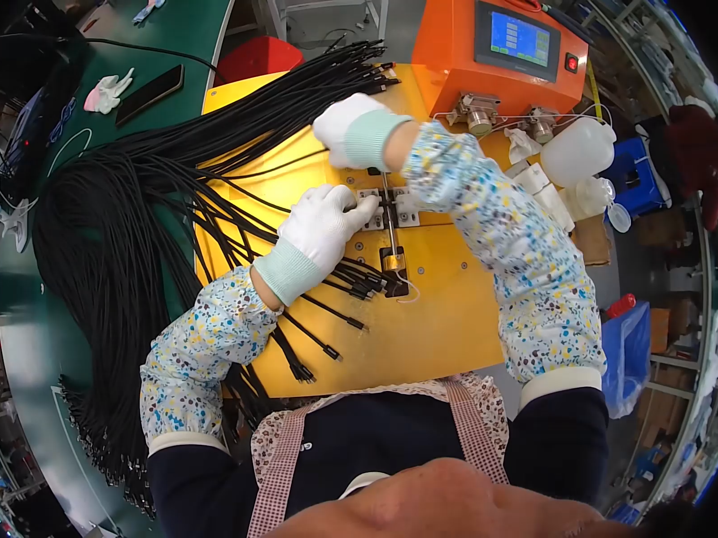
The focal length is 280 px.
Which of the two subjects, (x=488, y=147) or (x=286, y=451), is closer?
(x=286, y=451)

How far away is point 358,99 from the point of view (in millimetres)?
248

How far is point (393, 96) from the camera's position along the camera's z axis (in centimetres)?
35.3

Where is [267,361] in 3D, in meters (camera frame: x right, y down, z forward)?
(-0.110, 0.112, 0.307)

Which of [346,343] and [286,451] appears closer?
[286,451]

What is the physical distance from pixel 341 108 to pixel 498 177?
16.5 cm

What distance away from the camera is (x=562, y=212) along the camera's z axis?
0.975 ft

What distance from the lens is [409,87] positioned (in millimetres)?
355

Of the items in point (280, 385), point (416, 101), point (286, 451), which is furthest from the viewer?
point (416, 101)

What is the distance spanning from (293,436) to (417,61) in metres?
0.55

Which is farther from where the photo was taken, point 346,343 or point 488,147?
point 488,147

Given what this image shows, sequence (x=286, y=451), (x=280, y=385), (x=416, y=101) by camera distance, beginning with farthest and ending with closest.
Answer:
(x=416, y=101)
(x=280, y=385)
(x=286, y=451)

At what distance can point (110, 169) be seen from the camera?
0.957 ft

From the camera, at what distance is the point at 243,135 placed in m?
0.32

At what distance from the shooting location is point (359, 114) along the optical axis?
0.23 metres

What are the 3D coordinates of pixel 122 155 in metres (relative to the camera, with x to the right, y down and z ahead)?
(-0.377, -0.189, 0.292)

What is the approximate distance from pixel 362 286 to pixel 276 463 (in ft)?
0.70

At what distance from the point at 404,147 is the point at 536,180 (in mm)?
216

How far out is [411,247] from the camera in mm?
332

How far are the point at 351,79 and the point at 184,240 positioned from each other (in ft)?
1.09

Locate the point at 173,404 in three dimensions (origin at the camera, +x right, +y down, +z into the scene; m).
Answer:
(-0.180, 0.134, 0.201)

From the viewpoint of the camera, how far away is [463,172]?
19.9 cm

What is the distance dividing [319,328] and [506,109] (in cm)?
39.9
